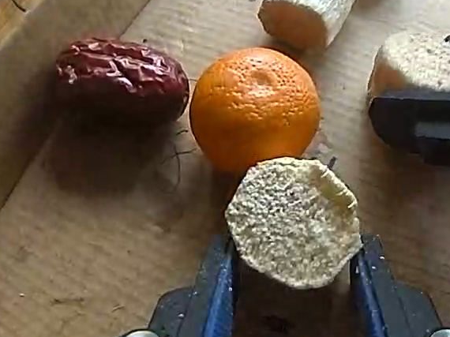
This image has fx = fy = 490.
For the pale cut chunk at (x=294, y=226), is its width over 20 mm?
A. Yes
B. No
A
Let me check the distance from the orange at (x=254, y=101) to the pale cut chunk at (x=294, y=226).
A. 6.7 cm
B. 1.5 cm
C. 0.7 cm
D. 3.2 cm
D
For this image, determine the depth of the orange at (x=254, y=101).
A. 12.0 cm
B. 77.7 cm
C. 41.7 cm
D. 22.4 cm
A
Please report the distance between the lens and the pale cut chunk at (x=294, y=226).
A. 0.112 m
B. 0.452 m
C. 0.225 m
A
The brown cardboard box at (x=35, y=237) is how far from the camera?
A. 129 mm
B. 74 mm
A
